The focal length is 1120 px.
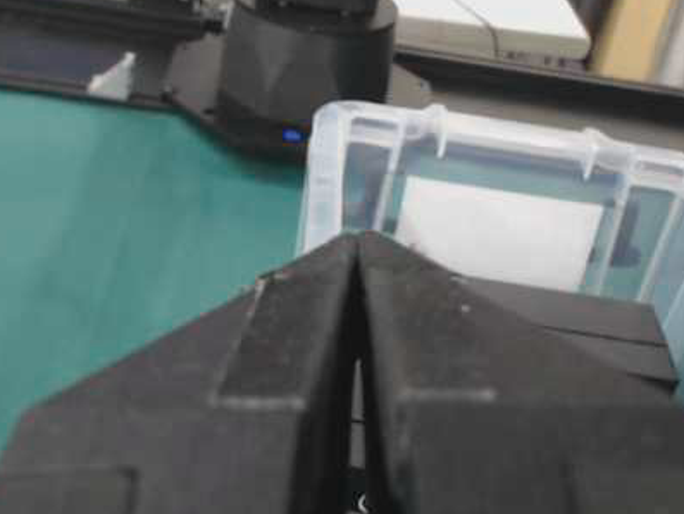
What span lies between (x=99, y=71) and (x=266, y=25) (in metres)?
0.19

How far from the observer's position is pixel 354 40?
0.70 metres

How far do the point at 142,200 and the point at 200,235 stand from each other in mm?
50

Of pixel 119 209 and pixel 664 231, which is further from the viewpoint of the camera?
pixel 119 209

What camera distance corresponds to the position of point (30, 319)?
0.58 metres

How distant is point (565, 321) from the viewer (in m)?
0.46

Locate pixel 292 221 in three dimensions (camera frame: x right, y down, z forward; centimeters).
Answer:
(-3.1, -2.2, 69.6)

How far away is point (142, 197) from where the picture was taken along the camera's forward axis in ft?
2.29

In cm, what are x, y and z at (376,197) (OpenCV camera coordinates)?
(1.6, -2.7, 51.2)

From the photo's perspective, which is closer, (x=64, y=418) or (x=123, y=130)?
(x=64, y=418)

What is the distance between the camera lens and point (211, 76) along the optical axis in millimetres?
800

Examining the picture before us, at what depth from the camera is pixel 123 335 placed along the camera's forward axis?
0.58 m

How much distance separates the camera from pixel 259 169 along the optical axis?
29.36 inches

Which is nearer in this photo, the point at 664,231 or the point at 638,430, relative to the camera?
the point at 638,430

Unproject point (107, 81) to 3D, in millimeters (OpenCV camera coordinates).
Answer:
(-169, -126, 808)

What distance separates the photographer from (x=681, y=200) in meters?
0.50

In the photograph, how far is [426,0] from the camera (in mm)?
1079

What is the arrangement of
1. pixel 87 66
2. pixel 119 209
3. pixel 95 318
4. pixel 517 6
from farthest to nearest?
pixel 517 6 → pixel 87 66 → pixel 119 209 → pixel 95 318

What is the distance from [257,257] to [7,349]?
15.8 cm

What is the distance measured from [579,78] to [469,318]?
2.697 ft

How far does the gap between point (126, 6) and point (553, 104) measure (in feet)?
1.15

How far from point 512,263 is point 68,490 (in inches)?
18.13

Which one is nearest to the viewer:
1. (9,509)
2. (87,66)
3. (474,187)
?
(9,509)
